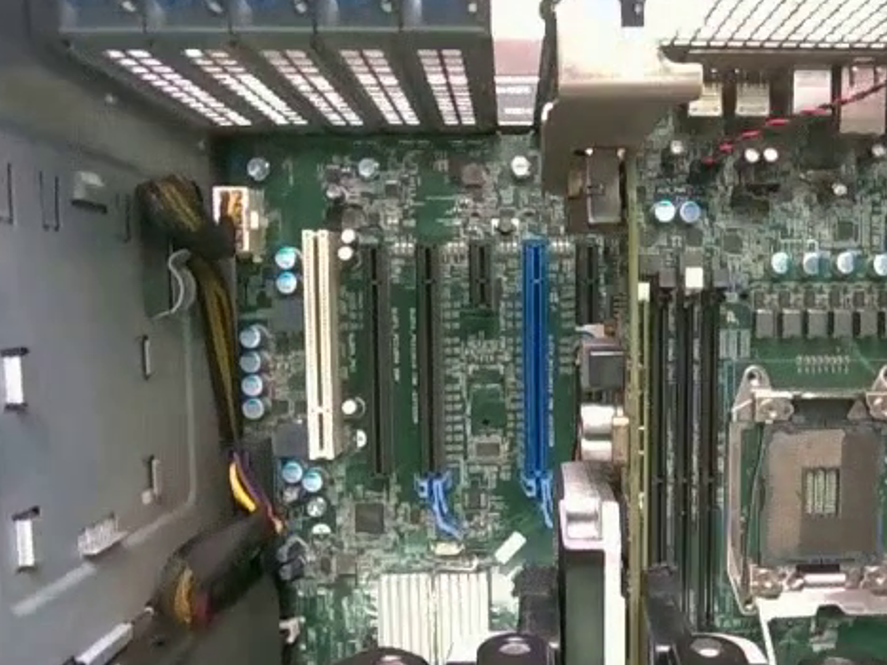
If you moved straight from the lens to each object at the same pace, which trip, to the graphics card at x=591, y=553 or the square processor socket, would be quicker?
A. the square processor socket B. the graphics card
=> B. the graphics card
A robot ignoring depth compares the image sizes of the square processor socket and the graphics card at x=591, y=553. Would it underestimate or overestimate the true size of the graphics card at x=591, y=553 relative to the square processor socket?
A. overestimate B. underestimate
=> A. overestimate
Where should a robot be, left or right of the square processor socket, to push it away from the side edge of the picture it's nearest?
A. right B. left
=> A. right
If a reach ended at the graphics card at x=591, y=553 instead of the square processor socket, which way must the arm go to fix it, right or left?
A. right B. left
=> A. right
